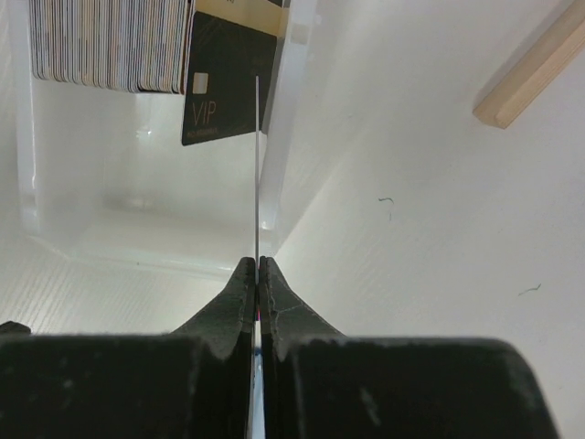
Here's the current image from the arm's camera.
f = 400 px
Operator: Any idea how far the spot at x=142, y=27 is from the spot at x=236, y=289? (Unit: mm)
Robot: 114 millimeters.
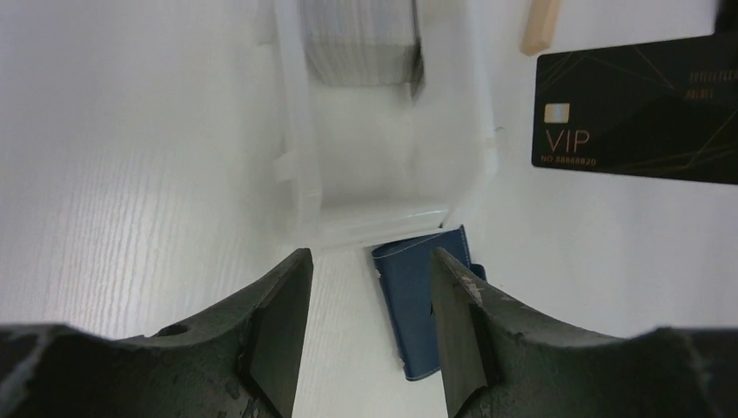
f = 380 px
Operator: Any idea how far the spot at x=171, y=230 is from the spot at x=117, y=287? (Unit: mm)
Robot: 44 millimeters.
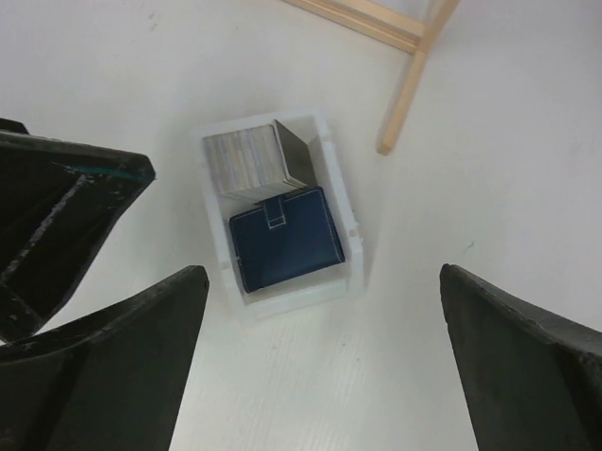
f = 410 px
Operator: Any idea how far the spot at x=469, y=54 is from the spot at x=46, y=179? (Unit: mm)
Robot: 484 millimeters.
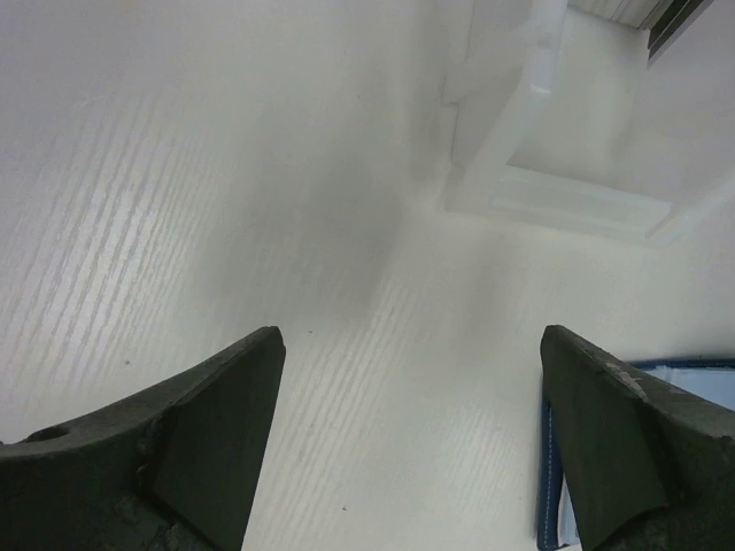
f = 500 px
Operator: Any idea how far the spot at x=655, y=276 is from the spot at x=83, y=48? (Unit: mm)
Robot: 294 millimeters.
